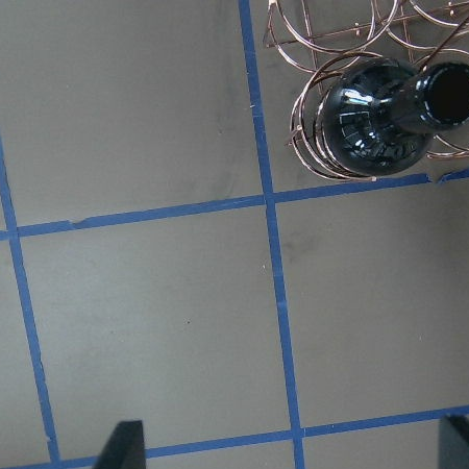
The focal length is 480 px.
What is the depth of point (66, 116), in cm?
44.2
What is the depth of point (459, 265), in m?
0.471
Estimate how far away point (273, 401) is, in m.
0.485
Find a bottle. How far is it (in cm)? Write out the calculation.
Pixel: (380, 115)
Endpoints: (357, 62), (428, 147)
Size in the image = sqrt((428 - 357)**2 + (147 - 62)**2) = 111 px
Physical size ~ 6.8 cm
Distance = focal length * physical size / size in the image = 480 * 6.8 / 111 = 29.4 cm
